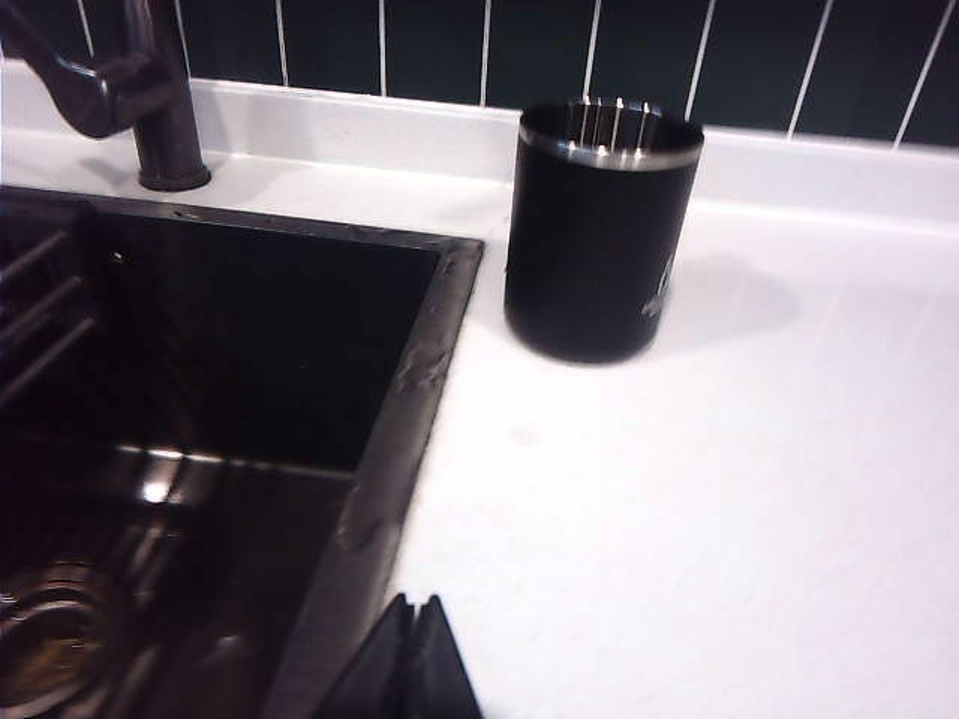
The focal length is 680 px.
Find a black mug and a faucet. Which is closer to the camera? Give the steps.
Black mug: pixel (604, 171), depth ≈ 28.4 cm
Faucet: pixel (138, 90), depth ≈ 43.1 cm
Comparison: 28.4 < 43.1
Closer: black mug
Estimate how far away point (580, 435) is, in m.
0.301
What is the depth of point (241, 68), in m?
0.533
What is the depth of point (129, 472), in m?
0.529
